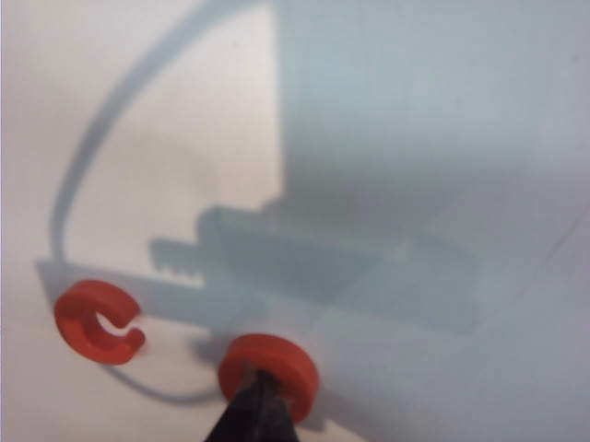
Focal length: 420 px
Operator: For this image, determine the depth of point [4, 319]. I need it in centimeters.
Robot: about 11.2 cm
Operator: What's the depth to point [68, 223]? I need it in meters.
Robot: about 0.091 m
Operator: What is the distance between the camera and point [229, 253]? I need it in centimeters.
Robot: about 8.5 cm
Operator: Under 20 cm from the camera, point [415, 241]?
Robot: yes
